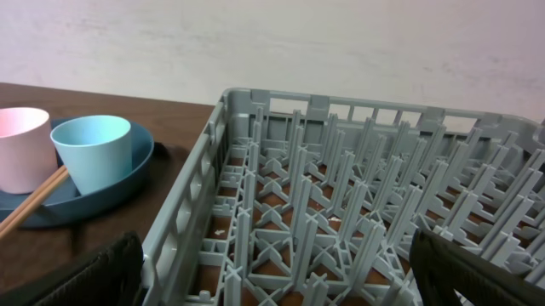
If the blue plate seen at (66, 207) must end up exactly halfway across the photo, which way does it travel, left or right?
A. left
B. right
B. right
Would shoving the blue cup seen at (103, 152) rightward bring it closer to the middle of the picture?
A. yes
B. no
A. yes
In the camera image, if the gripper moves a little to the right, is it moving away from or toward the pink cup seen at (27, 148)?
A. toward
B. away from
B. away from
